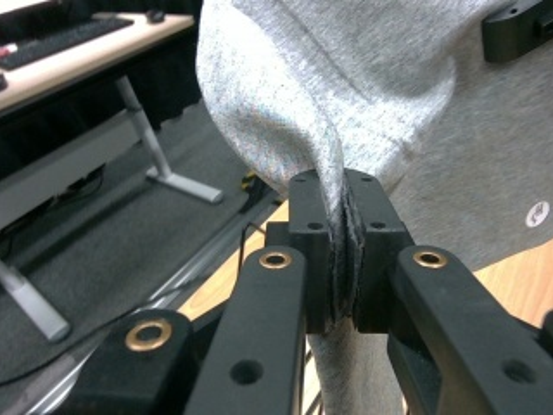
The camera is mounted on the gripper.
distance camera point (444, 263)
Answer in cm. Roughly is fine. 7 cm.
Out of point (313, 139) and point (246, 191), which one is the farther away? Point (246, 191).
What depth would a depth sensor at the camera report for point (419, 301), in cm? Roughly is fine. 6 cm.
